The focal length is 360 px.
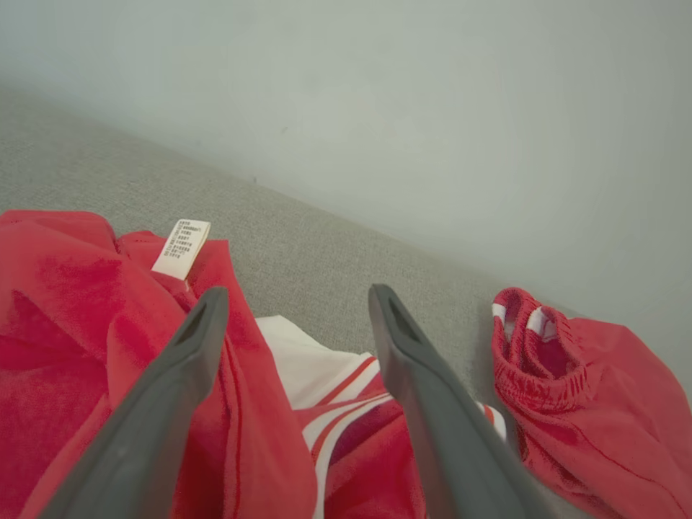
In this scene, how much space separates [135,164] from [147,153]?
0.029m

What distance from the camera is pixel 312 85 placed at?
415 millimetres

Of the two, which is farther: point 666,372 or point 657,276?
point 657,276

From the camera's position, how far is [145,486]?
5.3 cm

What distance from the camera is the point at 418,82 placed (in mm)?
397

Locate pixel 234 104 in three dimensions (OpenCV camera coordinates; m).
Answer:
(-0.140, -0.196, 0.442)

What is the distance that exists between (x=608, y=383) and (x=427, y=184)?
0.292 metres

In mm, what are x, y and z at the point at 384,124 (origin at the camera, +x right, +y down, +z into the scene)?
(44, -158, 428)

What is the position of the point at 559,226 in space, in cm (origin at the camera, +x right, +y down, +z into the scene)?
(26.6, -4.0, 46.2)

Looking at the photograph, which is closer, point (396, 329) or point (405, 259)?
point (396, 329)

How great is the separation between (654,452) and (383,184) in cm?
36.5

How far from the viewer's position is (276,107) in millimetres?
437

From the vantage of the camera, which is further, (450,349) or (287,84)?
(287,84)

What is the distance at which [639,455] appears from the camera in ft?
0.677

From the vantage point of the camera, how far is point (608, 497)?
18.7cm

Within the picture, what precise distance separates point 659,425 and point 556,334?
0.092 meters

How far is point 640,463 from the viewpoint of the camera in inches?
7.95

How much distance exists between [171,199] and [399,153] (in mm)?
274

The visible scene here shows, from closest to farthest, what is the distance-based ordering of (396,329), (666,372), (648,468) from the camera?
(396,329), (648,468), (666,372)

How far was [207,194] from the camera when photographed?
315mm

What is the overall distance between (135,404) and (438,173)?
1.435 ft

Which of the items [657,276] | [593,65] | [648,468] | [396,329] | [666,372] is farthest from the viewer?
[657,276]

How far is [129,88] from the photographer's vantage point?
451 millimetres
